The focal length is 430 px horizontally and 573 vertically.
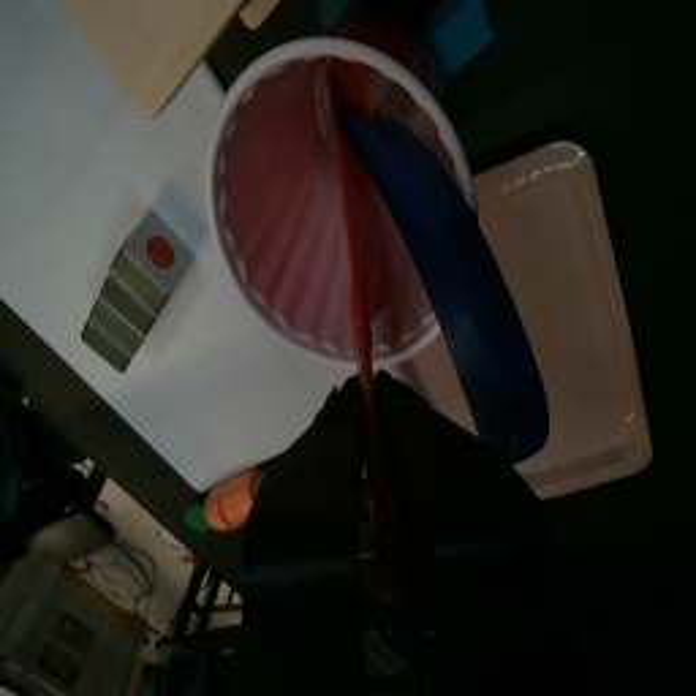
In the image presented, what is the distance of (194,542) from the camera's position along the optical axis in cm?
55.6

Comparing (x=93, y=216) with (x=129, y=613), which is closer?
(x=93, y=216)

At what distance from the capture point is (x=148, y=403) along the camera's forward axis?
0.421 meters

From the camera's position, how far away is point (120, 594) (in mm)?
2146

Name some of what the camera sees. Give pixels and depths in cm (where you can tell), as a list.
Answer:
- red knife [354,248]
- blue knife [449,275]
- pink tray [583,303]: 28.1 cm
- red cup [316,194]

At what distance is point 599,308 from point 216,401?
32.1 centimetres

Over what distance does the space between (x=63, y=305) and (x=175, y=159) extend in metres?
0.177

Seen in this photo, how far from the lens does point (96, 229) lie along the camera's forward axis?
1.055 ft

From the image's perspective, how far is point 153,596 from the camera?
6.819 ft

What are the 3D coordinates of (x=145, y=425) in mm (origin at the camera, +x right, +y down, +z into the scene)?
(-214, 60, 441)

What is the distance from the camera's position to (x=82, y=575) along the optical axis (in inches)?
82.76

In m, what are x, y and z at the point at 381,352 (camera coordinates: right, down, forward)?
(0.012, 0.001, 0.168)

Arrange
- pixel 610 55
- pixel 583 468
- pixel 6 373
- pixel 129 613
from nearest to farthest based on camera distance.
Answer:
pixel 610 55 → pixel 583 468 → pixel 6 373 → pixel 129 613

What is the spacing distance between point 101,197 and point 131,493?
31.8 centimetres

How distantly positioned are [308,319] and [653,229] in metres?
0.212

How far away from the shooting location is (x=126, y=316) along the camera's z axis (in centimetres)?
31.1

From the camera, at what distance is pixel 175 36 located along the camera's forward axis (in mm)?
134

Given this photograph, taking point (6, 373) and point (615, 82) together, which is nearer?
point (615, 82)
